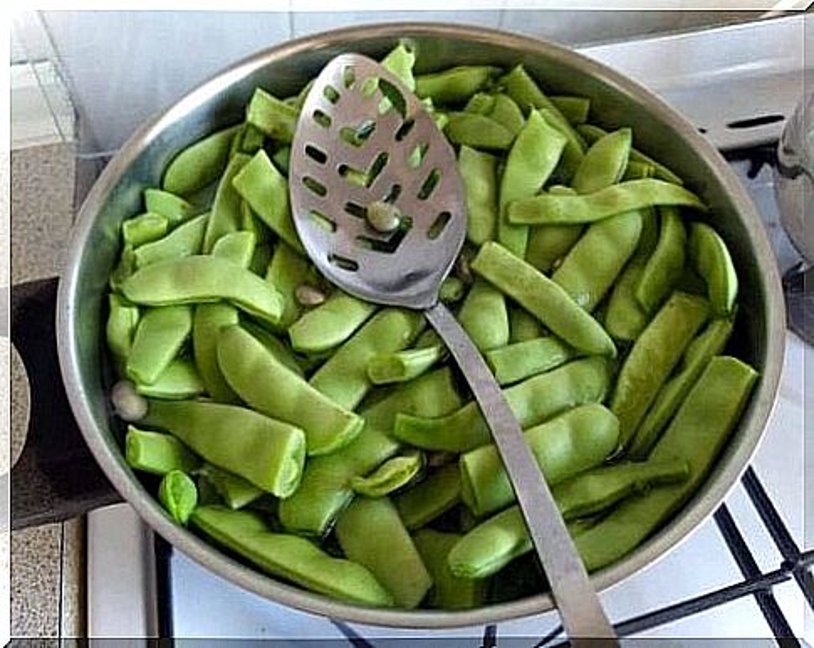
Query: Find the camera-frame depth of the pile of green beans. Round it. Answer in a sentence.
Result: The pile of green beans sits about 79 cm away.
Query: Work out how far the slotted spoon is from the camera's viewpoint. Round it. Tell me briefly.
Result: 81 cm or so.
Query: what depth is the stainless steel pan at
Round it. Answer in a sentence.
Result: It's about 87 cm away.
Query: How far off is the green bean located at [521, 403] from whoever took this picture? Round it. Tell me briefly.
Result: 78 cm, roughly.
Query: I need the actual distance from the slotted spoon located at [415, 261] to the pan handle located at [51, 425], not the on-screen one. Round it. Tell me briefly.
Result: Roughly 16 cm in a straight line.
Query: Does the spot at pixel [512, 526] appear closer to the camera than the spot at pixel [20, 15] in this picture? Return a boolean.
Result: true
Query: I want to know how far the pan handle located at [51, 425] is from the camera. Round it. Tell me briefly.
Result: 77 cm, roughly.
